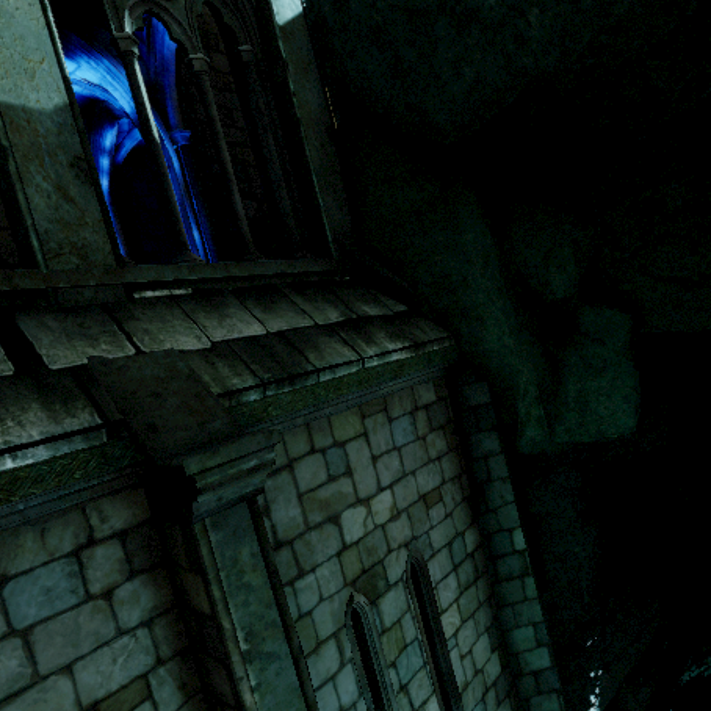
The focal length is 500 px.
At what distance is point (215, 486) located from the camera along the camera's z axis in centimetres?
301

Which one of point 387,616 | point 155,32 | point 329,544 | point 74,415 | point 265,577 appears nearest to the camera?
point 74,415

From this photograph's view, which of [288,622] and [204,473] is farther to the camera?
[288,622]

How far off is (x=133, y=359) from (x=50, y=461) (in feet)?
3.35

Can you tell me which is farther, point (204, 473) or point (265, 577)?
point (265, 577)

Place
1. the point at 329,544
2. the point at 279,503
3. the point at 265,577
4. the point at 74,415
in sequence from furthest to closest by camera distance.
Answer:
the point at 329,544 > the point at 279,503 > the point at 265,577 > the point at 74,415

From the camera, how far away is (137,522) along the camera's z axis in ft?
11.3

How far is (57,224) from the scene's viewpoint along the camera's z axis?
409 centimetres

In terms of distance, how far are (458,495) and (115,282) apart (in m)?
4.47

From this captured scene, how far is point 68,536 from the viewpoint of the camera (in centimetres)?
314

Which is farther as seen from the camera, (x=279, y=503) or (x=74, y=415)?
(x=279, y=503)

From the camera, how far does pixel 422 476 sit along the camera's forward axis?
5.73m

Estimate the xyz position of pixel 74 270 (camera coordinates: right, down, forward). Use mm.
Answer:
(-2224, -644, 4087)

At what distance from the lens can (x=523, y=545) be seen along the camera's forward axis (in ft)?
20.8

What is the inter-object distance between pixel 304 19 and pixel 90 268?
457 centimetres

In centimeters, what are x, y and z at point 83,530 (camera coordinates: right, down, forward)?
(-178, 117, 321)

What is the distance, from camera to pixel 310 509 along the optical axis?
4523 mm

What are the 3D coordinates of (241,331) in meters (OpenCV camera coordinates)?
(-1.03, -0.19, 4.62)

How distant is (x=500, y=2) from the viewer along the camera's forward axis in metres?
3.80

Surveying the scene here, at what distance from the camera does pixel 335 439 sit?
16.1 ft

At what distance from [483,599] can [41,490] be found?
5.29m

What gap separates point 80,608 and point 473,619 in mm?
4610

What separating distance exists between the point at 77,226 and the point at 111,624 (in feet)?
10.0
